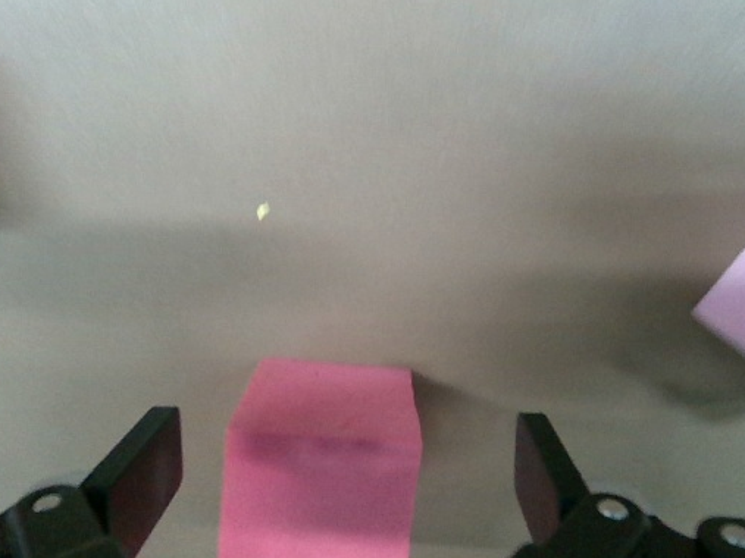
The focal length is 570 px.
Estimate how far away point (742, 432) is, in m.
0.230
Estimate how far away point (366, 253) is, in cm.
21.9
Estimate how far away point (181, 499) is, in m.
0.236
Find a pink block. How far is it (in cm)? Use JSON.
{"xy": [324, 454], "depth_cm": 16.9}
